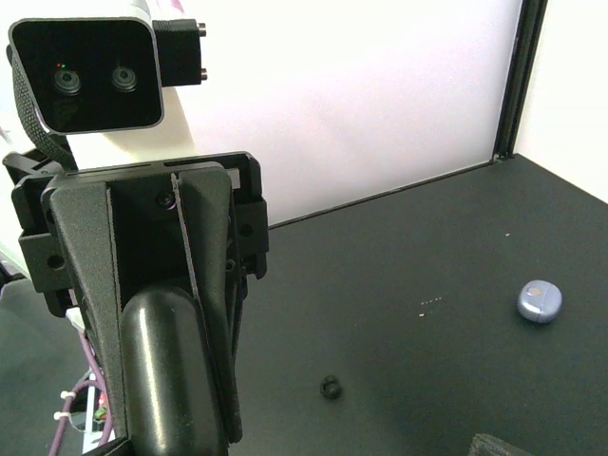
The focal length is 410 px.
Prompt: Pixel (599, 94) and pixel (481, 392): which of them is farther from the lens?
Response: It's pixel (599, 94).

Prompt: Assess if pixel (275, 368) is at a larger distance from the camera than pixel (326, 52). Yes or no?
Response: no

Prompt: Straight-line distance, pixel (599, 94) to pixel (426, 265)?
Response: Close to 40.3 centimeters.

Prompt: What is the true 3D distance from pixel (275, 368) to pixel (482, 39)?
Response: Approximately 66.8 centimeters.

Prompt: Guess how far pixel (576, 340) is from the lens.
Response: I'd estimate 50.0 centimeters.

Prompt: How far does the camera sit from pixel (482, 39)?
Response: Approximately 74.6 centimeters.

